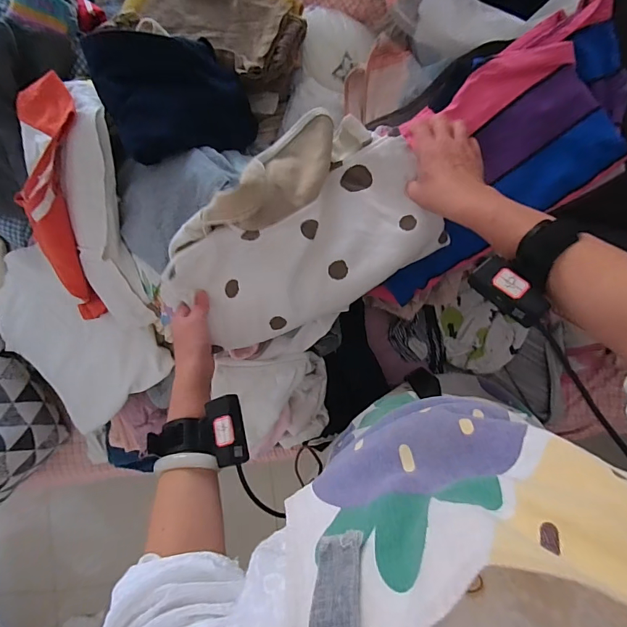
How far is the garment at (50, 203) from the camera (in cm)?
55.5
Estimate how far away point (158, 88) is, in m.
0.56
